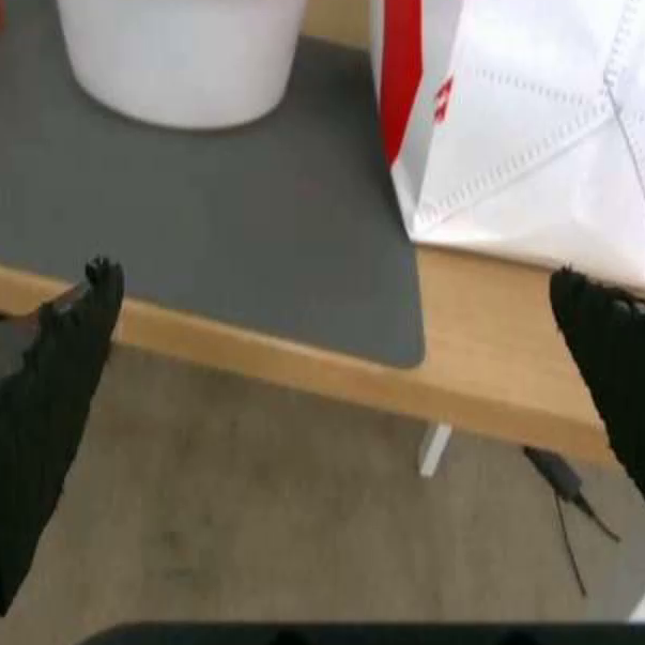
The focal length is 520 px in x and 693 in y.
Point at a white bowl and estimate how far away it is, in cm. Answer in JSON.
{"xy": [178, 27], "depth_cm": 35.7}
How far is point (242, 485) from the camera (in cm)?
113.3
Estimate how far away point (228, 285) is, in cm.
30.7
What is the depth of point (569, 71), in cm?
31.1
